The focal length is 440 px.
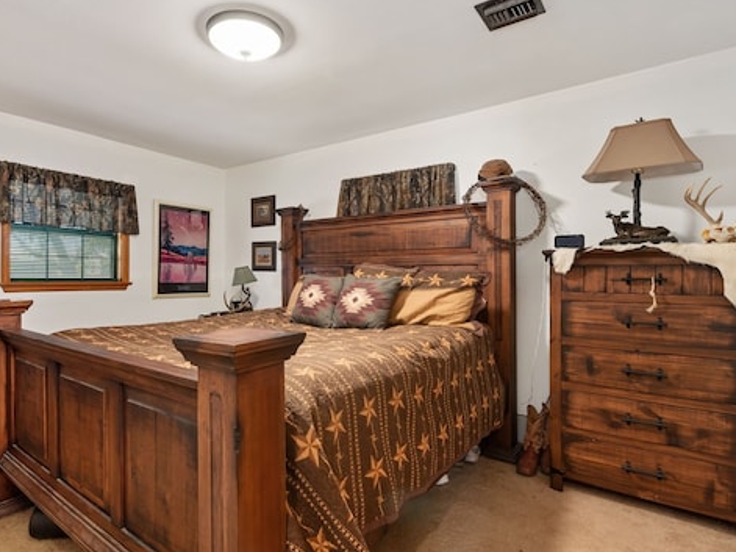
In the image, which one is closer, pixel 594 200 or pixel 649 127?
pixel 649 127

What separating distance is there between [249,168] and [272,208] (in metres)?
0.61

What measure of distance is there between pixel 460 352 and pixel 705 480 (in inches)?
46.0

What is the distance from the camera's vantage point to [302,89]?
2.82m

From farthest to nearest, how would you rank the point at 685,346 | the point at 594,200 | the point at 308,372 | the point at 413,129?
the point at 413,129
the point at 594,200
the point at 685,346
the point at 308,372

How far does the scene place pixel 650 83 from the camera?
275 centimetres

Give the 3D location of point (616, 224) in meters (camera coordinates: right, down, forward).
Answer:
(1.30, -0.27, 2.48)

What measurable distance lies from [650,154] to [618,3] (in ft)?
2.37

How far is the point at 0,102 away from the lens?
285 cm

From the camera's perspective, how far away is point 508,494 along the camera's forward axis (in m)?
2.38

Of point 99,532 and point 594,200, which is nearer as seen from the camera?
point 99,532

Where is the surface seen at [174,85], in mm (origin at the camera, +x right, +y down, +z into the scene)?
(-1219, -1193, 2668)

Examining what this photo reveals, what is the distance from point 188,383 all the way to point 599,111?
2.88 meters

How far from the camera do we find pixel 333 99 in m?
3.00

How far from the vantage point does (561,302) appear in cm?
245

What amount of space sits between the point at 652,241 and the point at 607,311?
0.45 meters

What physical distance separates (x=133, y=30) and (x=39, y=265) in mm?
2242

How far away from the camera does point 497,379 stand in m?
2.79

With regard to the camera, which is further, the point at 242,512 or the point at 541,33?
the point at 541,33

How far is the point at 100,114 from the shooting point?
3119 mm

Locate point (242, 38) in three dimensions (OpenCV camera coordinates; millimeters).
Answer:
(-596, -1121, 2043)

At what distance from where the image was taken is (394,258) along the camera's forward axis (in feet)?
11.2

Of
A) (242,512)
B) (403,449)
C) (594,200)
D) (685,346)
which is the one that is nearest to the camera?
(242,512)
